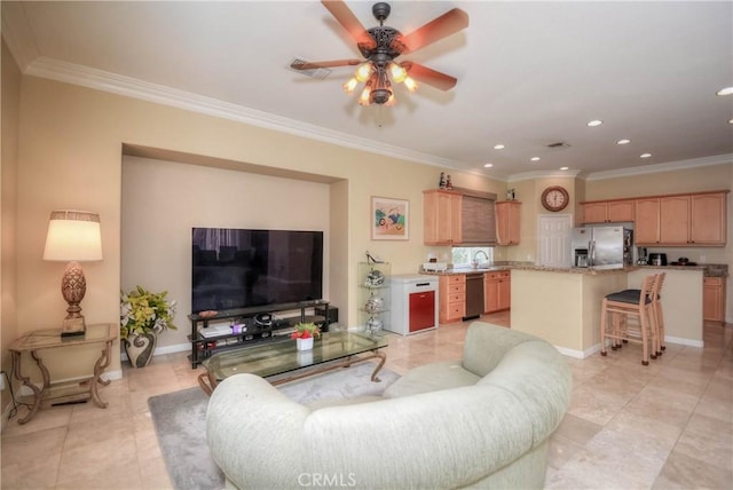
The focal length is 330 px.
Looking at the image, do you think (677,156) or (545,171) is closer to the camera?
(677,156)

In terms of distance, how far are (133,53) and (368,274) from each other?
3.51 meters

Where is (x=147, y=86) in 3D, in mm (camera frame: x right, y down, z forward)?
(-2072, -1498, 3141)

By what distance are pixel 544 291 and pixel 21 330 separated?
5160 millimetres

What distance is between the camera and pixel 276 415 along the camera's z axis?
92 centimetres

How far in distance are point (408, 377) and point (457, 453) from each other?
55.9 inches

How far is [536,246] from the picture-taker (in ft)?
22.7

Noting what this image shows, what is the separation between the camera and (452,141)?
484 cm

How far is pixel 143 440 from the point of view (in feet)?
7.19

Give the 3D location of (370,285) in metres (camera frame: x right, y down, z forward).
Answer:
(0.06, 0.58, 4.77)

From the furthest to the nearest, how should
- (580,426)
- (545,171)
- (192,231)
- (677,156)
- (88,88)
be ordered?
(545,171)
(677,156)
(192,231)
(88,88)
(580,426)

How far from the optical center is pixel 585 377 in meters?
3.24

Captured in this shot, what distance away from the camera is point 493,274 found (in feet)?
20.2

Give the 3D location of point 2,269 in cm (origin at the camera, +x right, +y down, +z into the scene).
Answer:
(-261, 18, 239)

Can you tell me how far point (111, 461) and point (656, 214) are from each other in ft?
26.7

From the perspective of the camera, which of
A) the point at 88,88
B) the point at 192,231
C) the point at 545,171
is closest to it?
the point at 88,88

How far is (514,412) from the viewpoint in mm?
1039

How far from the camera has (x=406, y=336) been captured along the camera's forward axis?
4699 mm

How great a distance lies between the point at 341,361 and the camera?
344 centimetres

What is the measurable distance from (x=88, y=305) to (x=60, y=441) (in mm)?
1202

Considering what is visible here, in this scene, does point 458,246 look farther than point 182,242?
Yes

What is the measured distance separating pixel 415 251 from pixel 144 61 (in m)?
4.24

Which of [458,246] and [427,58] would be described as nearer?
[427,58]
